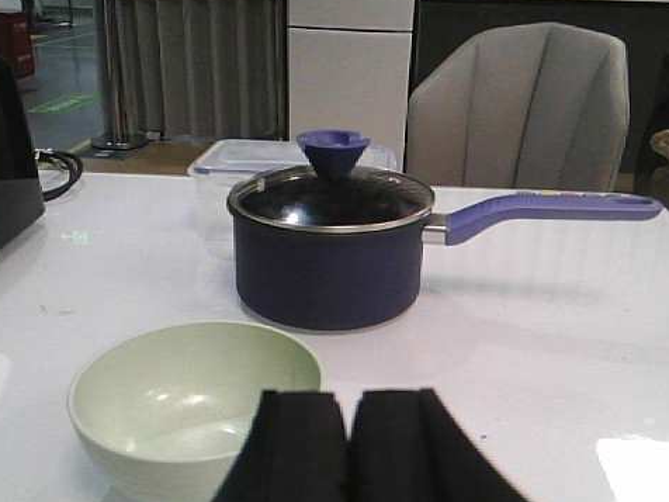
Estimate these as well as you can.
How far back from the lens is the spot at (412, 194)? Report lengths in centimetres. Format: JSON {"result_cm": 59.7}
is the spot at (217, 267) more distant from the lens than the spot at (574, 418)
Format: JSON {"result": true}
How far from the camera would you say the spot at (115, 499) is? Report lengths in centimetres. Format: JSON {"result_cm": 37.7}
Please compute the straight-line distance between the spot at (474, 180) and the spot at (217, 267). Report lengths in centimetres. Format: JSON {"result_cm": 116.0}
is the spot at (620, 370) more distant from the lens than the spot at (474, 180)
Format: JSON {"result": false}
